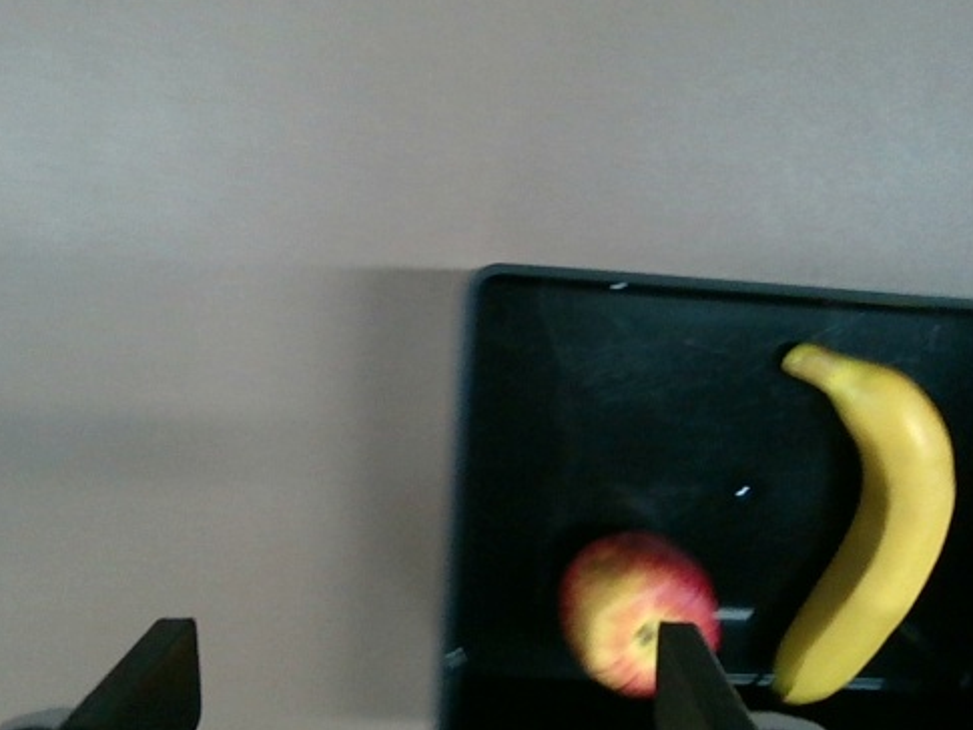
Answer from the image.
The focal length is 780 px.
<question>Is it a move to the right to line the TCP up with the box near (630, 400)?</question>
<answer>Yep</answer>
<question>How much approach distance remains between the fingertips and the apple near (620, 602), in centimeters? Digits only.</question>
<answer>18.6</answer>
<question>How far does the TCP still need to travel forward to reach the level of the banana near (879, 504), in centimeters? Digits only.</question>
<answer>22.0</answer>
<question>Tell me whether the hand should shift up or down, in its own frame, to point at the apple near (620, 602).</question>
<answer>down</answer>
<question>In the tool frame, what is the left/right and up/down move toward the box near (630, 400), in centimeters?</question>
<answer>8.9 right, then 2.6 up</answer>
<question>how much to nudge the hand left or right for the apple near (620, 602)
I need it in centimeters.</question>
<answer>7.6 right</answer>
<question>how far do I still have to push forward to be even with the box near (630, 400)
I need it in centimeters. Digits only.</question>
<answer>23.8</answer>
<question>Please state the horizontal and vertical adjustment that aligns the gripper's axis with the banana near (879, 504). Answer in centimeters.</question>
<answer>21.1 right, then 2.4 down</answer>
